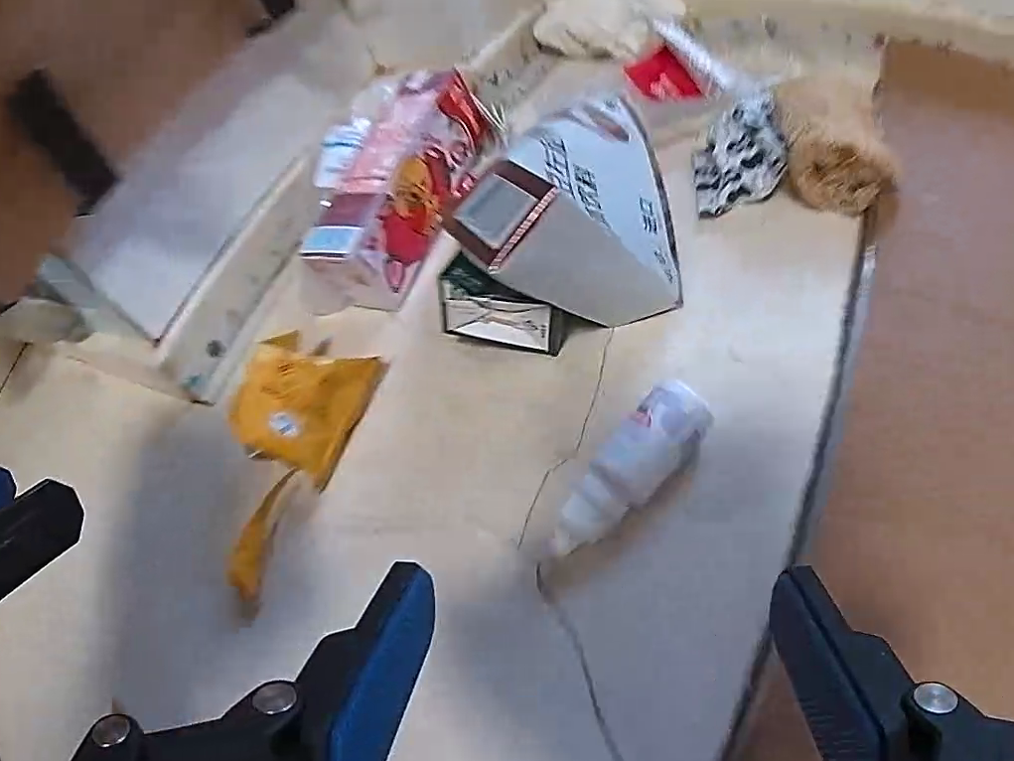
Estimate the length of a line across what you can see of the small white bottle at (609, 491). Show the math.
Real span ≈ 10.2 cm
Opposite edges: (539, 569), (698, 395)
Span in the image = √((698 − 539)² + (569 − 395)²) = 236 px
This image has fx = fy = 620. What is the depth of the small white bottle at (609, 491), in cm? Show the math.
Depth = focal length × real span ÷ span in the image = 620 × 10.2 ÷ 236 = 26.8 cm
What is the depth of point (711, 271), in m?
0.310
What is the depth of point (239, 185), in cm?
37.7
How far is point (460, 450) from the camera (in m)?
0.300
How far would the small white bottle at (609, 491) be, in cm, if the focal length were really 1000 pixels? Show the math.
Depth = focal length × real span ÷ span in the image = 1000 × 10.2 ÷ 236 = 43.2 cm
